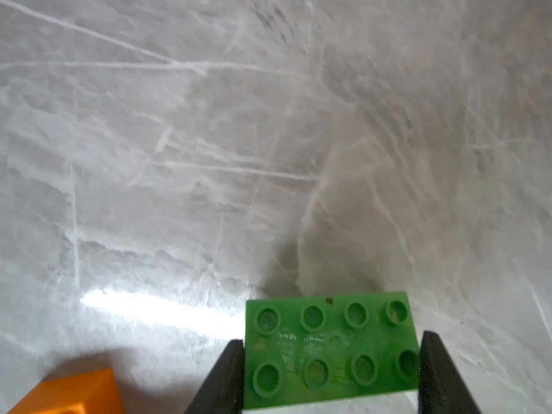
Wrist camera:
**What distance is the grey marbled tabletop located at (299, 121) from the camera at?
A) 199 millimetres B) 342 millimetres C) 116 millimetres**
C

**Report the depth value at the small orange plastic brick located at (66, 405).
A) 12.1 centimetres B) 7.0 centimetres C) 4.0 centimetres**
A

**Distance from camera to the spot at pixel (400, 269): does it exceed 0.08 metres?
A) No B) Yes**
B

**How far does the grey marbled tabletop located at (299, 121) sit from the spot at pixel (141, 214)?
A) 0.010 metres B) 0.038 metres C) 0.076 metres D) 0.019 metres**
C

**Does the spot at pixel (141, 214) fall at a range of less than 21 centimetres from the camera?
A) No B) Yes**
B

